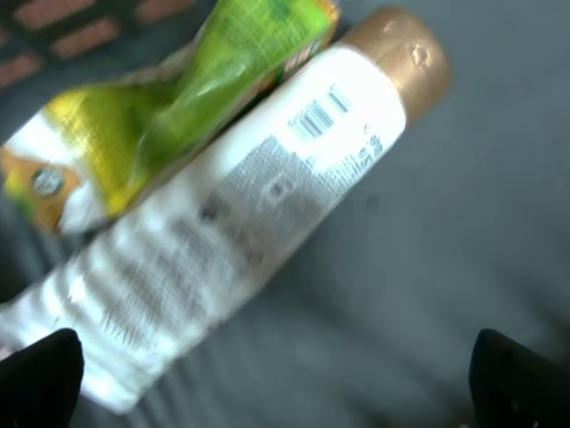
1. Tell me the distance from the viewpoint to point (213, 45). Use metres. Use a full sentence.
From the viewpoint of this photo, point (213, 45) is 0.125 m away.
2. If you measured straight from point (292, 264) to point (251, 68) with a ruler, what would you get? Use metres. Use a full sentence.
Point (292, 264) and point (251, 68) sit about 0.102 m from each other.
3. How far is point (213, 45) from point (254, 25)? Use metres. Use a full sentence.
The 3D distance between point (213, 45) and point (254, 25) comes to 0.015 m.
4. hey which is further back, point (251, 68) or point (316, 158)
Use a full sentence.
Comparing point (316, 158) and point (251, 68), the more distant object is point (316, 158).
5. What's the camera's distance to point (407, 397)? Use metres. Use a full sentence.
The depth of point (407, 397) is 0.201 m.
